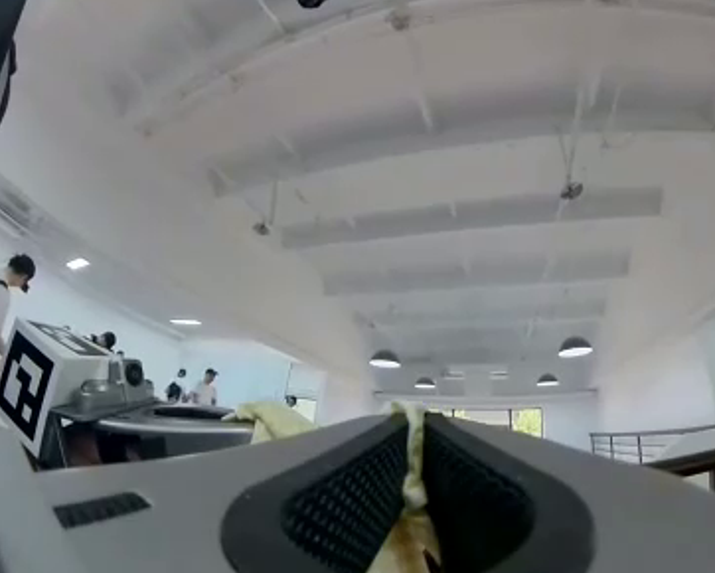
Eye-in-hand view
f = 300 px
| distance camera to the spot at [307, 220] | 4.38 m |
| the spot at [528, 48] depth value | 1.60 m |
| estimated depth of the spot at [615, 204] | 2.76 m |
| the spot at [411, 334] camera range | 6.79 m |
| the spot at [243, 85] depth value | 2.30 m |
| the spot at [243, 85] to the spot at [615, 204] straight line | 4.33 m |
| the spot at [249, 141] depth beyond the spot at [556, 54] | 1.50 m |
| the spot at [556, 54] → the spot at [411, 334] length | 6.00 m |
